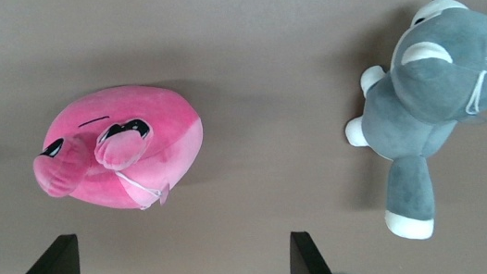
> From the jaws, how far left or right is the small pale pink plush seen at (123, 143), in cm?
6.1 to the left
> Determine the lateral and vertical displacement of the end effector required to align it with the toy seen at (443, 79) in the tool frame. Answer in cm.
23.5 to the right, 6.7 up
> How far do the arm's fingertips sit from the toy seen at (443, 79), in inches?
11.9
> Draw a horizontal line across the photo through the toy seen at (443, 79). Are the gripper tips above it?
no
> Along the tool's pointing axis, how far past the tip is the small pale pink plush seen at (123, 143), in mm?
149
